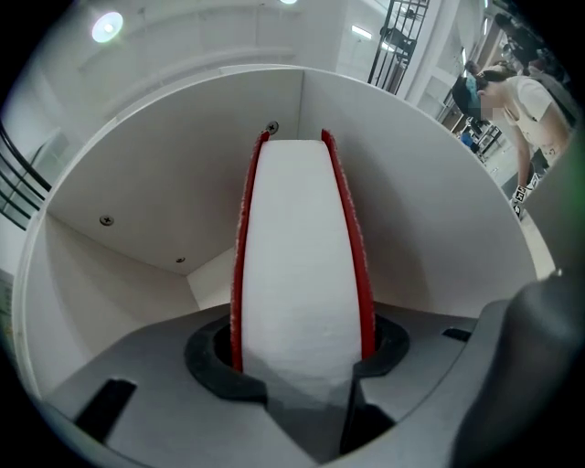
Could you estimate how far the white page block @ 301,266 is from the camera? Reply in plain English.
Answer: 47 mm.
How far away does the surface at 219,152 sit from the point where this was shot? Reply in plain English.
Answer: The surface at 219,152 sits about 109 mm away.
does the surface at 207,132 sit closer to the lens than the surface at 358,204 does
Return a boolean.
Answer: True
